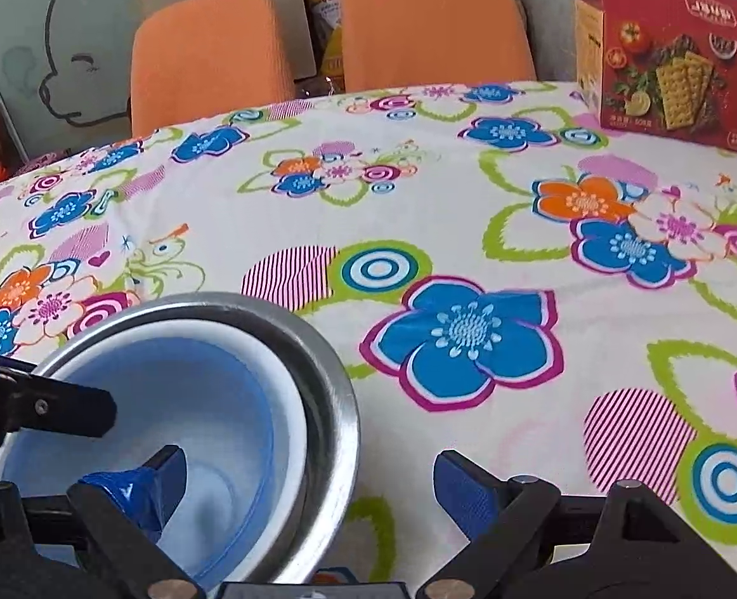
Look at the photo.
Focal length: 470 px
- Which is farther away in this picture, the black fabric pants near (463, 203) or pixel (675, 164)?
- No black fabric pants in this image
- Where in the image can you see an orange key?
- Not in this picture
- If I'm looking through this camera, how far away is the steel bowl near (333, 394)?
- ~5.0 inches
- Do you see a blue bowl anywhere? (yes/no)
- Yes
